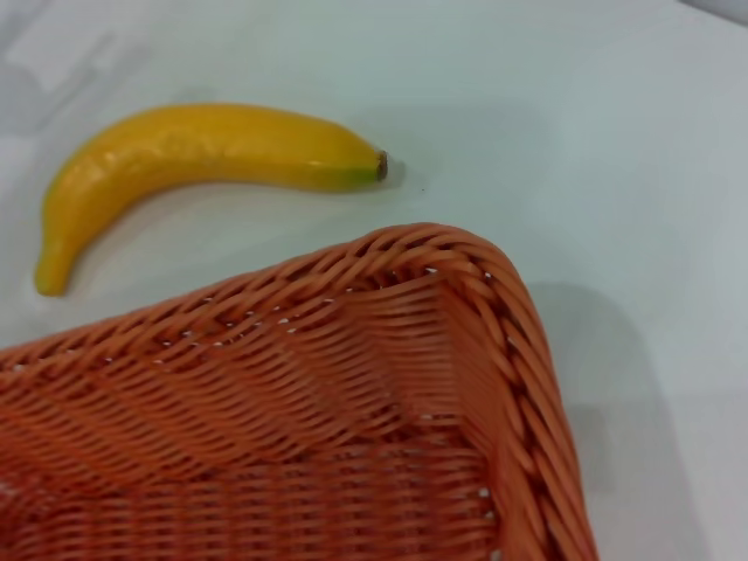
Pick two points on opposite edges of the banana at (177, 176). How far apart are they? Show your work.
Actual size ≈ 15.8 cm
Edges: (42, 224), (332, 122)
Size in the image = sqrt((332 - 42)^2 + (224 - 122)^2) = 307 px
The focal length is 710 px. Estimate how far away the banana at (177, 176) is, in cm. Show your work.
Distance from the camera = focal length * actual size / size in the image = 710 * 15.8 / 307 = 36.5 cm
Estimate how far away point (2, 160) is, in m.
0.424
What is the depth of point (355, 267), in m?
0.240
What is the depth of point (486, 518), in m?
0.275
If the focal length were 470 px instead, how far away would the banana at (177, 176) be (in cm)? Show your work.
Distance from the camera = focal length * actual size / size in the image = 470 * 15.8 / 307 = 24.2 cm
